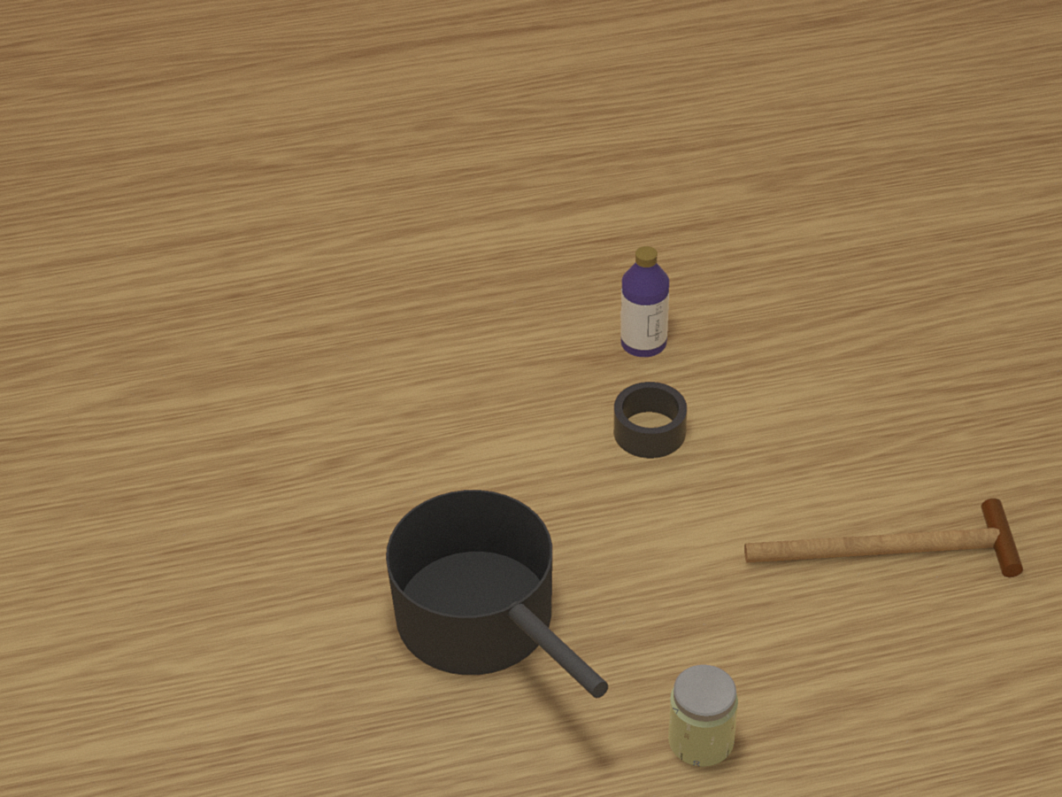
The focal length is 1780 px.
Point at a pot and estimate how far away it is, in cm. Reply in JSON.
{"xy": [477, 576], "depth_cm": 224.5}
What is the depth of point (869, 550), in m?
2.244
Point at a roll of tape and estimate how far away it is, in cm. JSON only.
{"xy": [650, 403], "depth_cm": 243.8}
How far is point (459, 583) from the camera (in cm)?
223.9
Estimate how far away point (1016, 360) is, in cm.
250.5
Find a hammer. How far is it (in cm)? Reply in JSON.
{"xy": [903, 543], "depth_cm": 224.4}
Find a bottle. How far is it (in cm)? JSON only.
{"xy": [644, 305], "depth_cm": 245.8}
